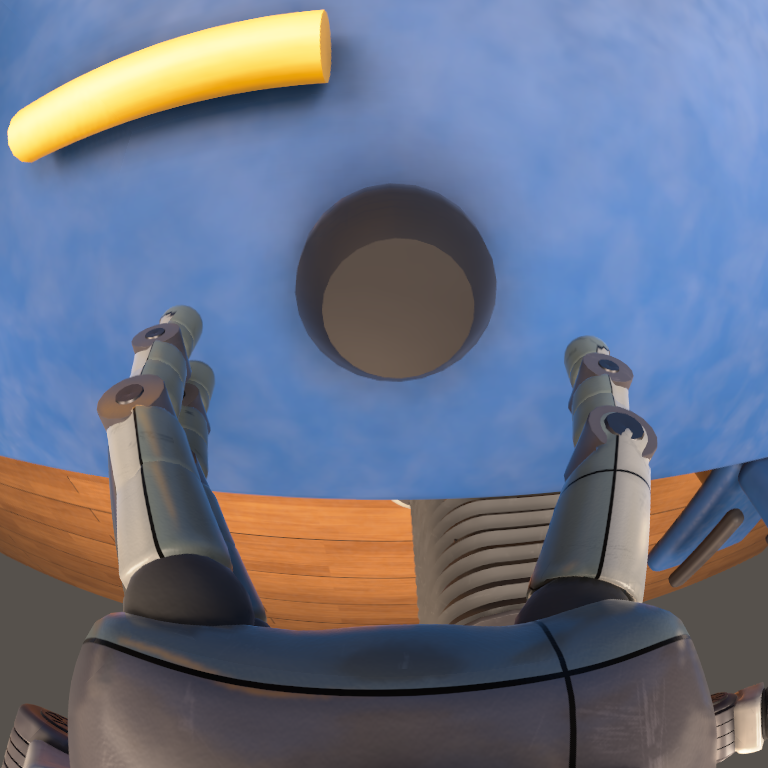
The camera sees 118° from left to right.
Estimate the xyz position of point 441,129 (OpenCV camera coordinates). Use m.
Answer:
(0.027, -0.121, 0.147)

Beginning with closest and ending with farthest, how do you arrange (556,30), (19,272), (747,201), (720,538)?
(556,30), (747,201), (19,272), (720,538)

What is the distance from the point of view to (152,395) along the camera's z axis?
0.227 feet

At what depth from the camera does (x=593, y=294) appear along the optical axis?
19.3cm

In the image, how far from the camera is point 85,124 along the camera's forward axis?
0.352ft

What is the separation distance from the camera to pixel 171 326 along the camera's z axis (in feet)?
0.328

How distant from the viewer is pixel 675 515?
5.455 feet

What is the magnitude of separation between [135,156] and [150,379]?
162 mm

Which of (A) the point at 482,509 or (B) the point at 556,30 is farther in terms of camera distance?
(A) the point at 482,509

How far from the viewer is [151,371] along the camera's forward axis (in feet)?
0.258

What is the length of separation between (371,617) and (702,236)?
8.575ft

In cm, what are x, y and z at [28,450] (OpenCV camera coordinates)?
(-39.1, 7.3, 27.3)

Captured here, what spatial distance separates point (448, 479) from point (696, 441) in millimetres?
252

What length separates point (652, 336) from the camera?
208mm

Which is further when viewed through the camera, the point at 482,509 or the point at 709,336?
the point at 482,509

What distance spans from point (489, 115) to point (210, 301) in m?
0.179

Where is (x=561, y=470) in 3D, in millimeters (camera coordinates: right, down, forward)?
(145, 71, 276)

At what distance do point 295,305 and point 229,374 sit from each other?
2.61 inches

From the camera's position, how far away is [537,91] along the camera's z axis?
0.132m

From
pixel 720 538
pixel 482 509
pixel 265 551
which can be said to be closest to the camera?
pixel 482 509

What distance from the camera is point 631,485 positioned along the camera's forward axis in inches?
2.42

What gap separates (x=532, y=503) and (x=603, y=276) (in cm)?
45.7

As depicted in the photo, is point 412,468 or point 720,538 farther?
point 720,538
